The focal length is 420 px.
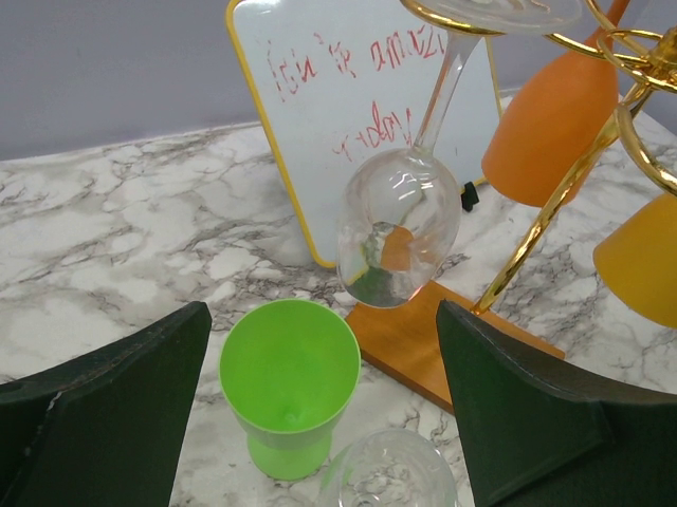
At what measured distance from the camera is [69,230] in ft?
1.587

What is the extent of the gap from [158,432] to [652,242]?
0.305 m

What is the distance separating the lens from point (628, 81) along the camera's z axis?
86.6 centimetres

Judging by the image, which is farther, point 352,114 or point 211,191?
point 211,191

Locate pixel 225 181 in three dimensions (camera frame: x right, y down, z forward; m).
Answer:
(-0.158, -0.106, 0.563)

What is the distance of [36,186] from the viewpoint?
1.711ft

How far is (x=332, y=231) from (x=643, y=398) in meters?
0.401

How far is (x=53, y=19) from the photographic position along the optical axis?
0.459 meters

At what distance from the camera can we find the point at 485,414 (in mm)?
101

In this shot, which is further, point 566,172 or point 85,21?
point 85,21

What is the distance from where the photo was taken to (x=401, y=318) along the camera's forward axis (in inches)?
17.14

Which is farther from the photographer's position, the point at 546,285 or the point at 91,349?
the point at 546,285

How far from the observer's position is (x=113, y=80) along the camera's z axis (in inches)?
20.97

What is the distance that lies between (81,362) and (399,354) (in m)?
0.347

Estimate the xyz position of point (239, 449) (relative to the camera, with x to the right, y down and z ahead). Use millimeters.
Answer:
(-89, 167, 359)

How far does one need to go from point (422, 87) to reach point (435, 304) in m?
0.262

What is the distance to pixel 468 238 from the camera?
54.5cm
